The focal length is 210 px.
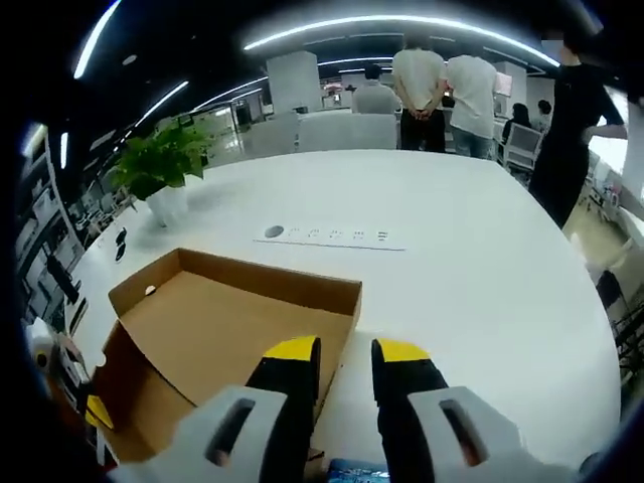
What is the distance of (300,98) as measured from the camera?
411.6 cm

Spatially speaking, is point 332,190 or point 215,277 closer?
point 215,277

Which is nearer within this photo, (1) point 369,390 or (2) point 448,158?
(1) point 369,390

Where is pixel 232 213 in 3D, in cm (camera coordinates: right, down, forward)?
(-28.0, -8.3, 51.0)

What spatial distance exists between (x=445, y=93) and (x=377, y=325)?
175.6 centimetres

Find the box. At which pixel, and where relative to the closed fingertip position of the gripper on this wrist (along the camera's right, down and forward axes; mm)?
[216, 332], offset (-137, 36, 52)

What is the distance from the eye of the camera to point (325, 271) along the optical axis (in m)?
0.318

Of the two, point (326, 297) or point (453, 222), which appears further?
point (453, 222)

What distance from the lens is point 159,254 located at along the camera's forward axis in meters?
0.412

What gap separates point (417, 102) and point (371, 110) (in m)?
0.832

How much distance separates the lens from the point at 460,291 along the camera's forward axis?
0.840ft

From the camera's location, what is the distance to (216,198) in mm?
619

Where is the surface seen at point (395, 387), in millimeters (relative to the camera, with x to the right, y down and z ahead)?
(23, 58, 69)

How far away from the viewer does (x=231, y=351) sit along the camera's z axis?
0.162m

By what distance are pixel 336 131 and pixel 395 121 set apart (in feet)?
0.884

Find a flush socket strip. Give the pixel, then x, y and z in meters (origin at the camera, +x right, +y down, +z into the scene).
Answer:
(327, 234), at (-0.020, -0.018, 0.387)

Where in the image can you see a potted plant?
[161,161]

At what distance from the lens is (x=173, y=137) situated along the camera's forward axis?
41.4 centimetres

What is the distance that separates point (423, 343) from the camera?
21.0 centimetres

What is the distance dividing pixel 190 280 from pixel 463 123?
1.757m
